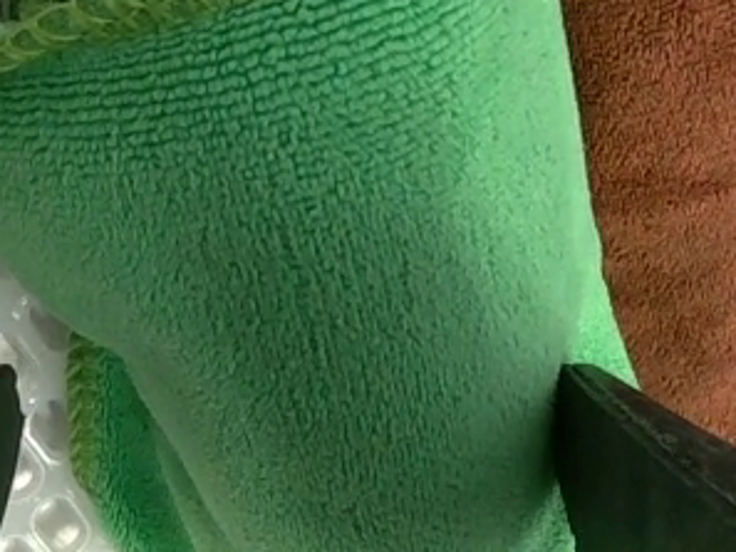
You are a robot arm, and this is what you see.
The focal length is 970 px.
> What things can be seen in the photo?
Green cloth, brown cloth, bumpy whitish surface, dark gripper fingers
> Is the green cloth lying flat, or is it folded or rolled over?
Folded or rolled over
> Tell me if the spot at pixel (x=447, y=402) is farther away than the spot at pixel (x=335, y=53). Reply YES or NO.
YES
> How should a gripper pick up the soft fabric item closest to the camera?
Pinch a thick fold firmly, then lift slowly
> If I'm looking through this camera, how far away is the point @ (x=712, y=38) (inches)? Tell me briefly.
Roughly 5.9 in from the viewpoint.
